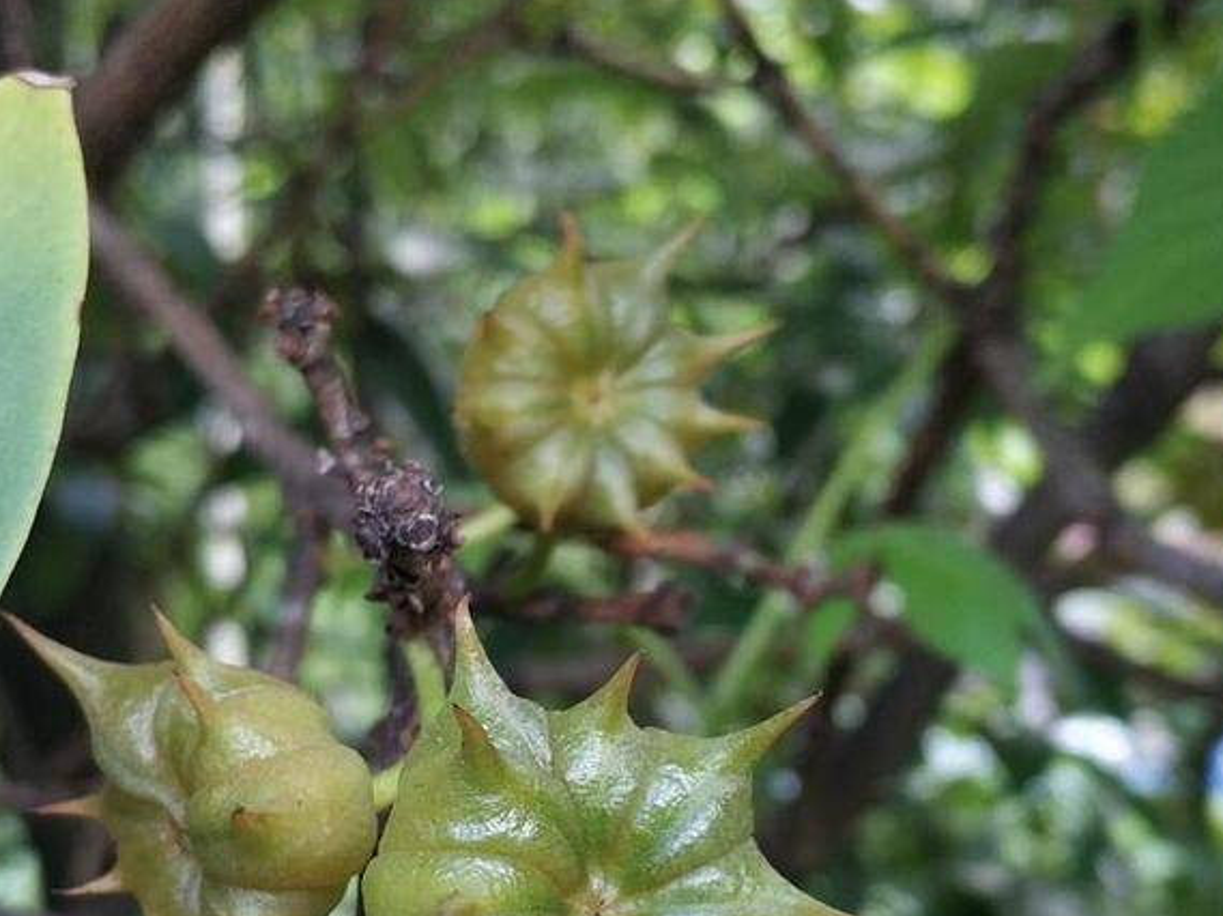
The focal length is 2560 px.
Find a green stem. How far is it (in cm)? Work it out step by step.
Position in the image: (813, 542)
Edge pixels: (710, 723), (927, 342)
Apparent span = √((927 − 710)² + (723 − 342)²) = 438 px
Actual span ≈ 4.7 cm
Distance from the camera = focal length × actual span / apparent span = 2560 × 4.7 / 438 = 27.5 cm
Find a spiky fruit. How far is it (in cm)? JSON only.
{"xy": [570, 914], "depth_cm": 16.7}
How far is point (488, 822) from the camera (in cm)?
16.2
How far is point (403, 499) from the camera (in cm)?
16.8
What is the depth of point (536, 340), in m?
0.212
